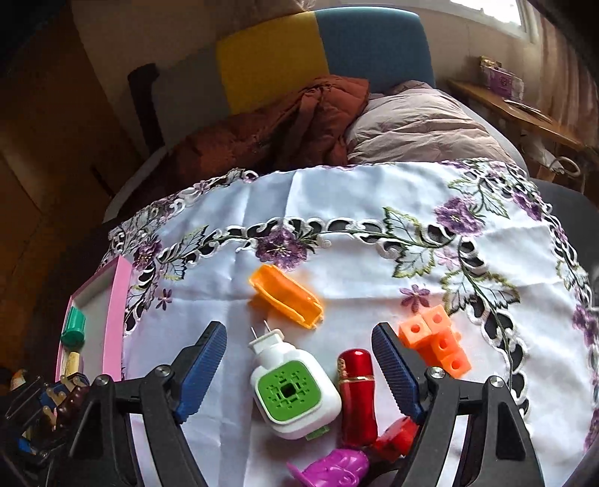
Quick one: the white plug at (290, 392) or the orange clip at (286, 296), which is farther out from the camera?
The orange clip is further away.
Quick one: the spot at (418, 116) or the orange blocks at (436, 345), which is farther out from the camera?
The spot at (418, 116) is further away.
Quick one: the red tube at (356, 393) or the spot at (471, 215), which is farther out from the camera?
The spot at (471, 215) is further away.
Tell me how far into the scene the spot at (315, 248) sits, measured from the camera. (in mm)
239 millimeters.
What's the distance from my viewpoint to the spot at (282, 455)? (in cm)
Looks like 12.8 centimeters.
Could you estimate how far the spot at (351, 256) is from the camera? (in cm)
The spot at (351, 256) sits about 22.4 centimeters away.
